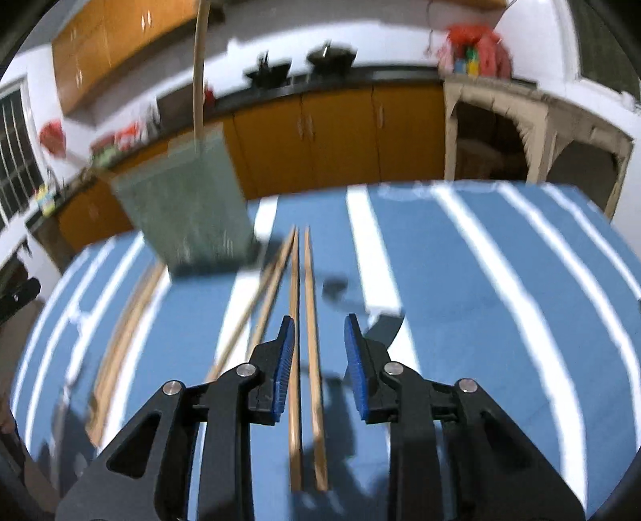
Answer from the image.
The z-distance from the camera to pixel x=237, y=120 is 1146mm.
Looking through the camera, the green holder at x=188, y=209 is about 207mm away.
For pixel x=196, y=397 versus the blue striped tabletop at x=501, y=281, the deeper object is the blue striped tabletop at x=501, y=281.
